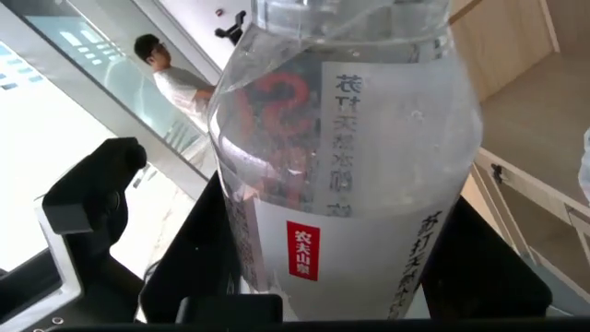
Prompt: How far into the scene is the point at (587, 272), counting from the camera?
[1] 159.4cm
[2] 50.0cm
[3] 89.3cm
Response: 3

Prompt: What distance separates the point at (540, 60) from the camera?
[1] 36.2cm
[2] 77.9cm
[3] 16.8cm
Response: 2

Prompt: I'd like to know which is nearer the camera: the point at (462, 49) or the point at (557, 234).
[1] the point at (557, 234)
[2] the point at (462, 49)
Response: 2

Prompt: The point at (525, 180) is how far from the camera?
[1] 123.1cm
[2] 221.5cm
[3] 68.5cm
Response: 3

Prompt: How much larger is the depth of the point at (572, 26) than that of the point at (568, 171)?
[1] 57.4cm
[2] 16.4cm
[3] 37.9cm
[4] 25.0cm
Response: 2

Prompt: For the log: distance between the point at (540, 60) and the point at (525, 180)?
[1] 55.9cm
[2] 91.0cm
[3] 148.4cm
[4] 34.3cm
Response: 4

